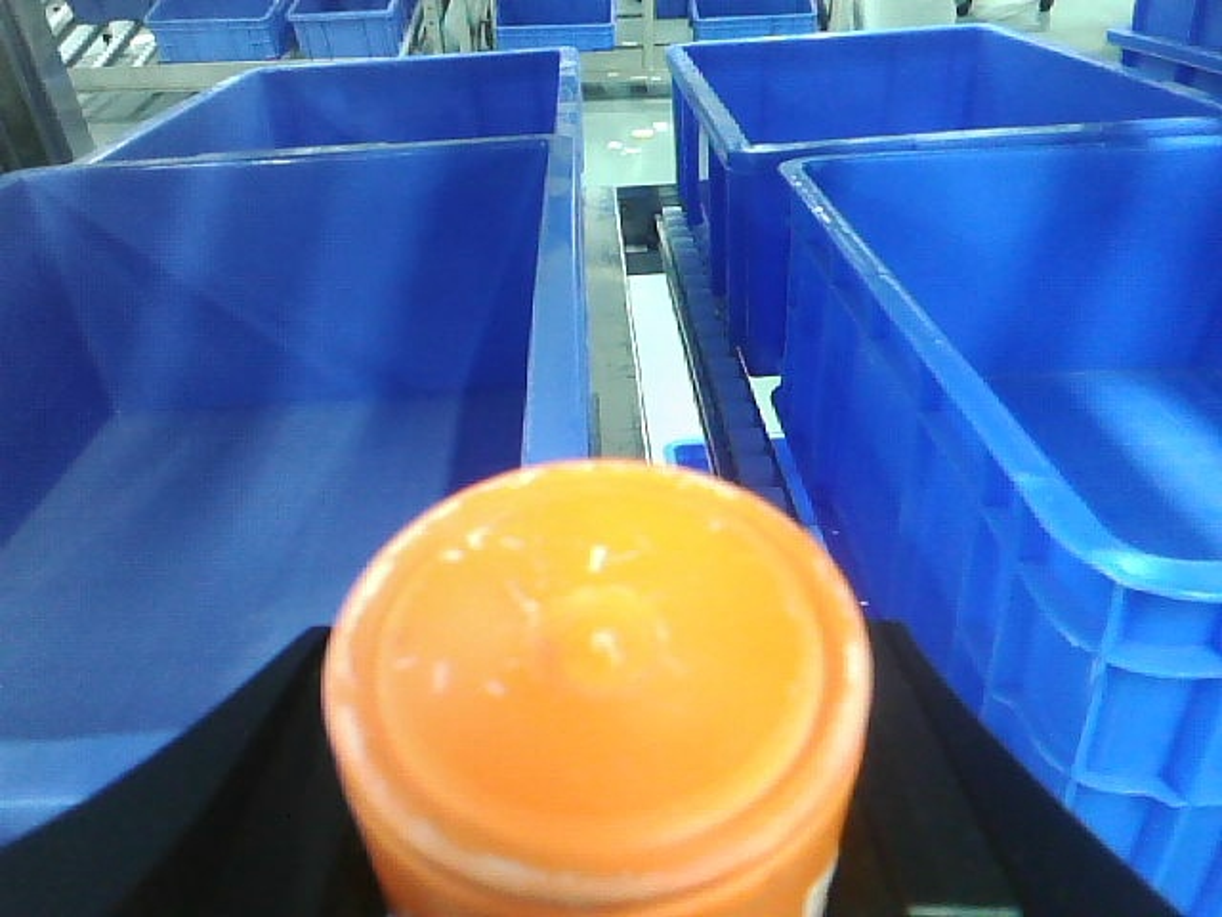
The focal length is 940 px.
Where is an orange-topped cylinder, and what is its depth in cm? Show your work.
Pixel: (596, 652)
Edges: (325, 687), (871, 687)
Span in pixels = 871 - 325 = 546 px
True span ≈ 4.7 cm
Distance = focal length × true span / span in pixels = 940 × 4.7 / 546 = 8.1 cm
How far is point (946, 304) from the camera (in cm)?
61.7
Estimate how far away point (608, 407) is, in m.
0.56
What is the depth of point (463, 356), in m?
0.63
